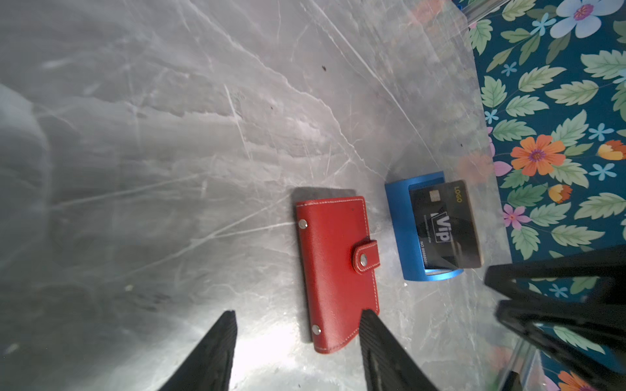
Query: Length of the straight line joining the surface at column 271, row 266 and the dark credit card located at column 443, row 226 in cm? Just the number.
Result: 19.0
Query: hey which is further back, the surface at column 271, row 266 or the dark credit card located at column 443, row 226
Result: dark credit card located at column 443, row 226
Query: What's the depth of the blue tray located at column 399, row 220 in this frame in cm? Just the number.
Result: 24.5
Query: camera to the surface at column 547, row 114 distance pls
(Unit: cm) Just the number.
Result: 50.5
